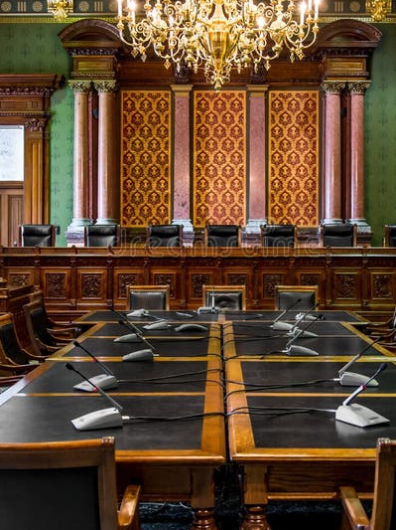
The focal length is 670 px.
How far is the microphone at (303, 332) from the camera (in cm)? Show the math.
Edges: (303, 313), (303, 355)
Actual size across the view ≈ 21.4 cm
Size in pixels = 355 - 313 = 42 px
Depth = focal length · actual size / size in pixels = 670 · 21.4 / 42 = 341.4 cm
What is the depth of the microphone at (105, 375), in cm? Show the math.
Edges: (76, 340), (76, 390)
Actual size across the view ≈ 19.6 cm
Size in pixels = 390 - 340 = 50 px
Depth = focal length · actual size / size in pixels = 670 · 19.6 / 50 = 262.6 cm
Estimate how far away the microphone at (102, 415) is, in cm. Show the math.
Edges: (79, 370), (79, 432)
Actual size across the view ≈ 19.6 cm
Size in pixels = 432 - 370 = 62 px
Depth = focal length · actual size / size in pixels = 670 · 19.6 / 62 = 211.8 cm
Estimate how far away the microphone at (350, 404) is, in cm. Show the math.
Edges: (383, 363), (383, 425)
Actual size across the view ≈ 20.5 cm
Size in pixels = 425 - 363 = 62 px
Depth = focal length · actual size / size in pixels = 670 · 20.5 / 62 = 221.5 cm
